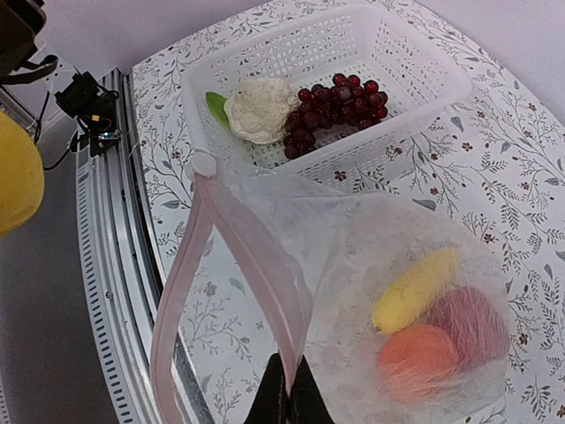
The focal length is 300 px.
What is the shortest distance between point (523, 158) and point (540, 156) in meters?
0.038

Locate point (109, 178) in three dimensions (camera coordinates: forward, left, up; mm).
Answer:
(488, 319, 57)

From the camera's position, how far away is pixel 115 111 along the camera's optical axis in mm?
568

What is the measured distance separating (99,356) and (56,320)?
126 millimetres

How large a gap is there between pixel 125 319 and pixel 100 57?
2.196ft

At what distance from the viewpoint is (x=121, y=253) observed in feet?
1.361

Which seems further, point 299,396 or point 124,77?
point 124,77

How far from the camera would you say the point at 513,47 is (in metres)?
0.397

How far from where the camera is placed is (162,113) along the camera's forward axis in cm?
53.1

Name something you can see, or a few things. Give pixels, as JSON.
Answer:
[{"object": "zip-top bag", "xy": [354, 238]}]

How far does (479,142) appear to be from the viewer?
37.9 centimetres

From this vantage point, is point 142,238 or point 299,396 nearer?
point 299,396

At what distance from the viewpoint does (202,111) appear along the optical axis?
38.0 centimetres

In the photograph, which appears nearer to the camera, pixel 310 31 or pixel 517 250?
pixel 517 250

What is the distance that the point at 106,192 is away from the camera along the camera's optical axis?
47.5 cm

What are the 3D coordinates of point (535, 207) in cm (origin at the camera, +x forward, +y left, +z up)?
(32.1, -35.5, 0.4)

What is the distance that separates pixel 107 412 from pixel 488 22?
93.6 centimetres

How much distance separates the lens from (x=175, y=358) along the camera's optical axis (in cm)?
33.3
